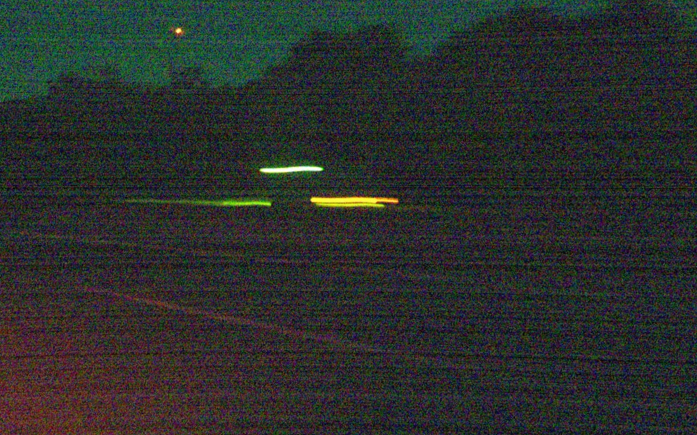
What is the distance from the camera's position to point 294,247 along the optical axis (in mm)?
11553

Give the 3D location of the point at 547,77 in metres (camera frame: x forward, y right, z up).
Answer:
(57.16, 18.53, 12.93)

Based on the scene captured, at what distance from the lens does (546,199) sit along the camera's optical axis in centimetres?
3100

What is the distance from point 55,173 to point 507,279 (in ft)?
245

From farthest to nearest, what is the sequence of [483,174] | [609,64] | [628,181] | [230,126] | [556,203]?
[230,126]
[609,64]
[483,174]
[556,203]
[628,181]

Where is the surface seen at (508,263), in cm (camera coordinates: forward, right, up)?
(931, 239, -67)

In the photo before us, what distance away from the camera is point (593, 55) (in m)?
55.4

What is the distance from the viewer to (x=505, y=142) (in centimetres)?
4539

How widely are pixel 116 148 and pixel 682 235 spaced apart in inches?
2606

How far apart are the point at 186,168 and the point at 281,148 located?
47.7 ft

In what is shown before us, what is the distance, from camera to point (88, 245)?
483 inches

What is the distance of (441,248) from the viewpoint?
9.95 m

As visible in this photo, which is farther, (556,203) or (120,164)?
(120,164)

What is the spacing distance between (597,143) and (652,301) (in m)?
41.7

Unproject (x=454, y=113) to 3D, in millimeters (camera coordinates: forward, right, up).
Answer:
(47482, 8342, 8138)

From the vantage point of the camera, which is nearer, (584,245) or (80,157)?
(584,245)

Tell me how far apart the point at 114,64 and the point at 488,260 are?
73088mm

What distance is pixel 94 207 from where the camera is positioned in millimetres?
15761

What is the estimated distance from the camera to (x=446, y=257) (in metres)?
9.82

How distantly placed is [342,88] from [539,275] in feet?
232

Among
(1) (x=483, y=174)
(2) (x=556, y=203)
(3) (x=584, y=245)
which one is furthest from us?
(1) (x=483, y=174)

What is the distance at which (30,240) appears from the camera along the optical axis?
43.7 feet
